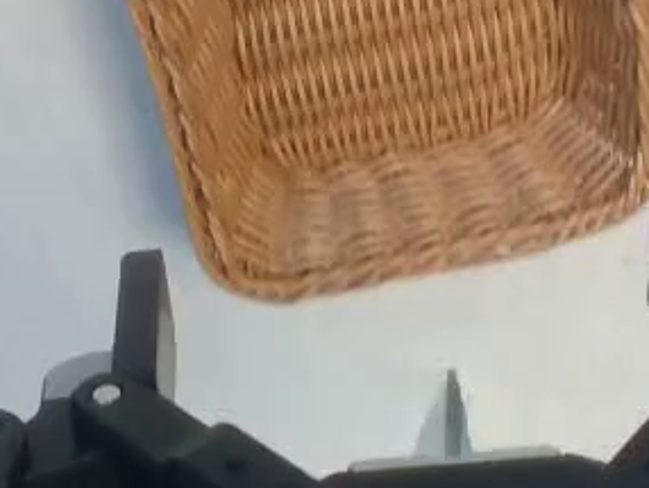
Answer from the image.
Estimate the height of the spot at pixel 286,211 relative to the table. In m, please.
0.030
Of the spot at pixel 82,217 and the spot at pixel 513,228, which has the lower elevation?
spot at pixel 82,217
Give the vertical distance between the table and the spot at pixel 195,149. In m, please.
0.066
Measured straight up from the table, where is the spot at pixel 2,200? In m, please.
0.000
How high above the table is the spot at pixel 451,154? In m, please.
0.017
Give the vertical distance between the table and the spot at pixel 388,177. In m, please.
0.022
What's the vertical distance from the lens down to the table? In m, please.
0.520
